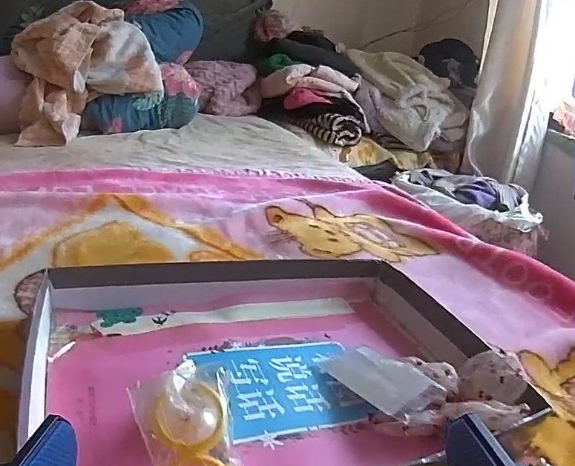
* **relative depth the spot at pixel (530, 184) wrt the spot at pixel (314, 464):** 156.2 cm
* **the spot at pixel (104, 58) depth from viewpoint:** 106.4 cm
* **camera-to-spot at pixel (44, 310) distance:** 28.6 cm
